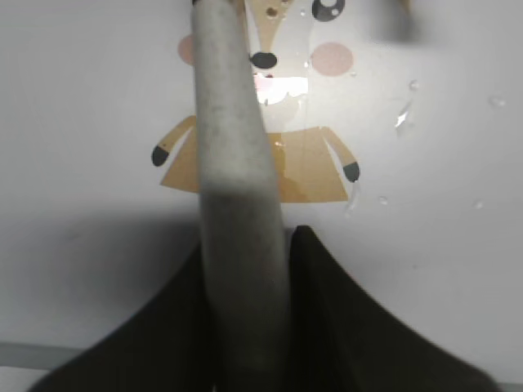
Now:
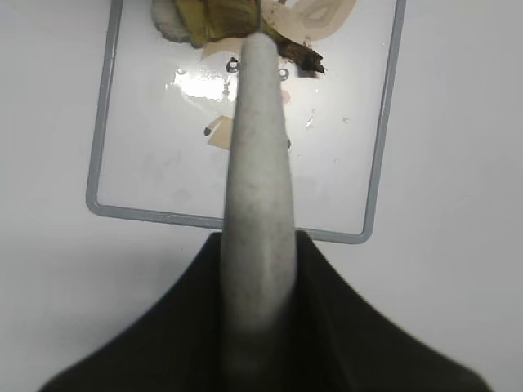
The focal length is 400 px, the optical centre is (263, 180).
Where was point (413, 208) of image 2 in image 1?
out of view
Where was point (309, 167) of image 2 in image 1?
[410, 227]
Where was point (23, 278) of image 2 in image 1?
out of view
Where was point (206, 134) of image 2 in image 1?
[156, 164]
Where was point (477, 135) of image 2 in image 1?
out of view
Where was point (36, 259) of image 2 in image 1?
out of view
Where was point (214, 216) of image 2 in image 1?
hidden
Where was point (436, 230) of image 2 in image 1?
out of view
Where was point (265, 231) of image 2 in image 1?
moved
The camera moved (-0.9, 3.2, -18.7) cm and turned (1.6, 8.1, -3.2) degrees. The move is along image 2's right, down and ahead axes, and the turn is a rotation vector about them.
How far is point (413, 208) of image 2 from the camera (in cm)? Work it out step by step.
Match in image 1: out of view, so can't triangulate
Depth ≈ 33.8 cm
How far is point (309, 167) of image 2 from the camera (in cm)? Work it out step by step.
Match in image 1: (410, 227)
Lens distortion: small
Without the rotation = (410, 227) rotated by (-1.6, -8.1, 3.2) degrees = (346, 243)
Shift in y = 243 - 167 = 76 px
Pixels from centre = 243 - 180 = 63 px
Depth = (focal length · move down - pixels from centre · move ahead) / shift = (400 · 3.2 - 63 · (-18.7)) / 76 = (1280 - (-1178.1)) / 76 = 2458.1 / 76 = 32.3 cm
